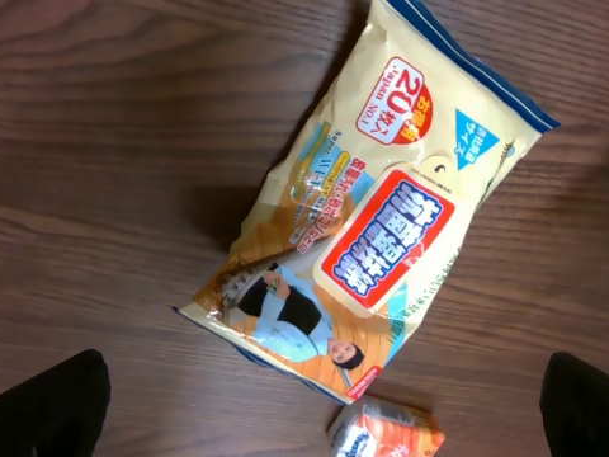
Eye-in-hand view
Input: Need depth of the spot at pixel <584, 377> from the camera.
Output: 76 millimetres.
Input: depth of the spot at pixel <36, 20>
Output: 214 millimetres.
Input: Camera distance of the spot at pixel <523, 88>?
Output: 241 millimetres.
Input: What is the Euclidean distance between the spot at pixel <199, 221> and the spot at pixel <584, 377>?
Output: 219 millimetres.
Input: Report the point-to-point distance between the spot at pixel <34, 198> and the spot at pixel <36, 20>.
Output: 96 millimetres.
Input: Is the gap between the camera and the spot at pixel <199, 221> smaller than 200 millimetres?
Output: No.
